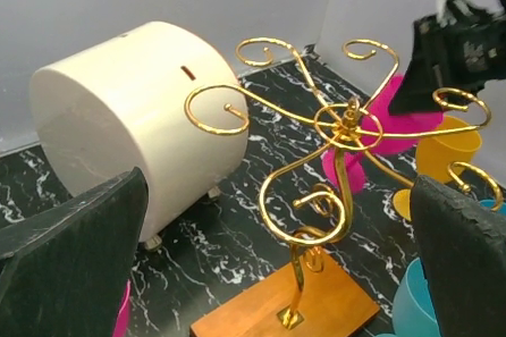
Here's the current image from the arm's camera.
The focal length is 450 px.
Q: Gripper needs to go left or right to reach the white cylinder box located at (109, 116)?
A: left
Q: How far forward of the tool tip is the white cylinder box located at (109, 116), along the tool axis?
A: approximately 219 mm
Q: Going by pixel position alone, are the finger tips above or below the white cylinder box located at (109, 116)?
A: below
